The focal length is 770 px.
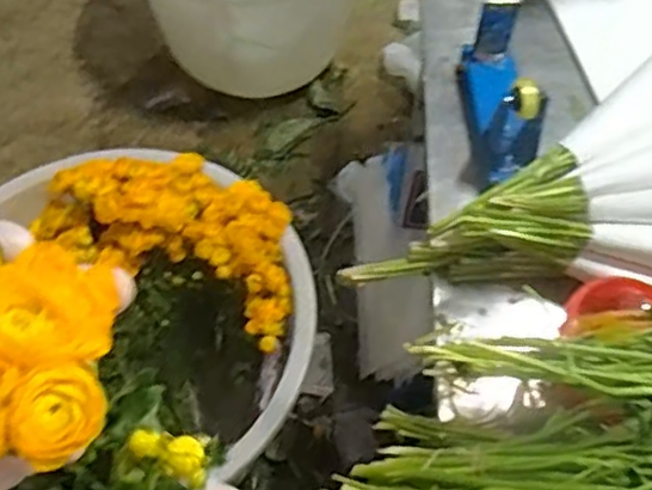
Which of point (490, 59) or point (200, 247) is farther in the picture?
point (200, 247)

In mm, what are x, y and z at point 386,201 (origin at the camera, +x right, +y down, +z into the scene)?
(107, -79, 1354)

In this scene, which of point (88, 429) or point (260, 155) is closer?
point (88, 429)

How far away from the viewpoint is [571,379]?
621 millimetres

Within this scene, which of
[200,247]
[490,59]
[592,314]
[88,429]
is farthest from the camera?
[200,247]

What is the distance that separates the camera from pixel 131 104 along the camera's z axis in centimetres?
190.3

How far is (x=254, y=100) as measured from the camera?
188.9cm

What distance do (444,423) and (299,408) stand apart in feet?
2.720

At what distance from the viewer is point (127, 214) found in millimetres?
1193

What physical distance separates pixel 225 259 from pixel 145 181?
7.37 inches

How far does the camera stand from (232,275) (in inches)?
45.96

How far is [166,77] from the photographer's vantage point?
188.8 cm

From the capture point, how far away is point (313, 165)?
1.831 meters

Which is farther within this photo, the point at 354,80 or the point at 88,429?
the point at 354,80

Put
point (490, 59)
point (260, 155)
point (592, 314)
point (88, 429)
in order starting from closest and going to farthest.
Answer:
1. point (88, 429)
2. point (592, 314)
3. point (490, 59)
4. point (260, 155)

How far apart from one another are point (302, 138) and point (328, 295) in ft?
1.393

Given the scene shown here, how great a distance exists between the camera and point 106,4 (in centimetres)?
199.6

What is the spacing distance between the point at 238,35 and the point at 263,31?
55 millimetres

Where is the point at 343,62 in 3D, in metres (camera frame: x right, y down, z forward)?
(0.046, -0.476, 1.974)

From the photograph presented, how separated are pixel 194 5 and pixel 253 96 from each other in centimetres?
38.0

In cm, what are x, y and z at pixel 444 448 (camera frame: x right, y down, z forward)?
(10.6, 17.8, 68.8)

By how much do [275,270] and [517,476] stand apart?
59.6 centimetres

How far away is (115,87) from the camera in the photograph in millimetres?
1920
